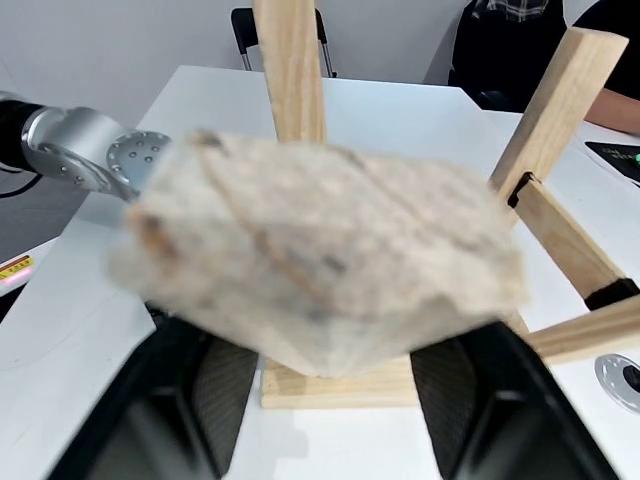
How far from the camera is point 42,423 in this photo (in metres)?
0.213

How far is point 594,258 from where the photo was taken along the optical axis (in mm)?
174

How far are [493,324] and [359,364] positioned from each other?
0.032 meters

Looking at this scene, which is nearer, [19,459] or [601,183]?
[19,459]

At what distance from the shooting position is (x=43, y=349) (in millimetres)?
245

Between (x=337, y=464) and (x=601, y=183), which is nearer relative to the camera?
(x=337, y=464)

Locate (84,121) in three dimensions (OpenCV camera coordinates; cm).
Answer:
(-20.5, -11.5, 25.9)

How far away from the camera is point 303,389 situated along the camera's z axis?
0.769 ft

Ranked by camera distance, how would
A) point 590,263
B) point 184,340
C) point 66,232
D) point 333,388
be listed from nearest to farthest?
point 184,340 → point 590,263 → point 333,388 → point 66,232

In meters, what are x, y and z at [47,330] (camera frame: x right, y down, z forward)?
(-0.235, 0.063, 0.256)

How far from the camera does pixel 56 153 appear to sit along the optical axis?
24.9 cm

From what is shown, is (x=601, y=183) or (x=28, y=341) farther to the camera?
(x=601, y=183)

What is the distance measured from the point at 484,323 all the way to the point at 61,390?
0.298m

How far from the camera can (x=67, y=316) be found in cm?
26.6

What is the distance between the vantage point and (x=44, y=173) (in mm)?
270

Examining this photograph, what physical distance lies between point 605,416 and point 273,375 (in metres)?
0.271

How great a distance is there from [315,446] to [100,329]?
204 mm

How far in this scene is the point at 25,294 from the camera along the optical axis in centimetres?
27.7

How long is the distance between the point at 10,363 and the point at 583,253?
0.414 m

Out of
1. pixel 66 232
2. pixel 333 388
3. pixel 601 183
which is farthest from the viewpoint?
pixel 601 183

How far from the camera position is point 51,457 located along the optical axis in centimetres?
20.1

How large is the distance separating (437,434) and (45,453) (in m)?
0.268

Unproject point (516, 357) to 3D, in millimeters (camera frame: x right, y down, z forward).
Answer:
(38, 20, 60)
